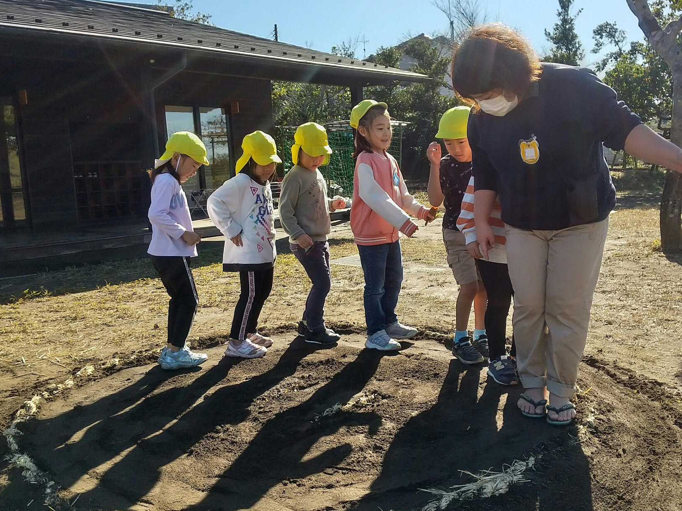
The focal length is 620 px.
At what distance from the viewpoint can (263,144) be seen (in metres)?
4.08

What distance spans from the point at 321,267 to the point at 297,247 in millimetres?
219

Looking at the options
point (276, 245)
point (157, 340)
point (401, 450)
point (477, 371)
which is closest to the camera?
point (401, 450)

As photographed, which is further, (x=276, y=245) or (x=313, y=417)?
(x=276, y=245)

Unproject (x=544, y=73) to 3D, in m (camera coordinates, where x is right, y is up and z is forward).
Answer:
(0.89, 0.80, 2.69)

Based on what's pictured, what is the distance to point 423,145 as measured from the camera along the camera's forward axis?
23124 mm

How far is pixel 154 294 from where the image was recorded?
6.53 m

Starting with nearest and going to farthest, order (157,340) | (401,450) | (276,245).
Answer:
1. (401,450)
2. (157,340)
3. (276,245)

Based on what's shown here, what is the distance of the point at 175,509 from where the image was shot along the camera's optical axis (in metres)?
2.44

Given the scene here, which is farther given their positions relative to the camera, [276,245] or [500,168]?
[276,245]

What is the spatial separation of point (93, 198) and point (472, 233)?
10.9 m

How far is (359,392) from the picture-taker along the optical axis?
351 centimetres

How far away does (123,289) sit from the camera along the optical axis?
685 cm

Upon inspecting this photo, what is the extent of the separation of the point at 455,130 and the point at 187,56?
7.90 meters

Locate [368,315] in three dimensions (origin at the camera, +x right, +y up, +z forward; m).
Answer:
(0.19, -0.41, 4.25)

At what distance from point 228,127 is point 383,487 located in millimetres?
12897

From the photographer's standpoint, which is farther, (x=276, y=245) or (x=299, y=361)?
(x=276, y=245)

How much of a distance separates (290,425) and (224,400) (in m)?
0.53

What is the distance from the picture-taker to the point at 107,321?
5.53 m

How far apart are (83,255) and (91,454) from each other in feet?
22.0

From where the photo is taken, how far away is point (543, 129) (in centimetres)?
266

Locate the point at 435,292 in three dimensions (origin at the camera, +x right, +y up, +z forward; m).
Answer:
(0.92, -0.36, 5.99)

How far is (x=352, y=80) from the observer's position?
13619mm
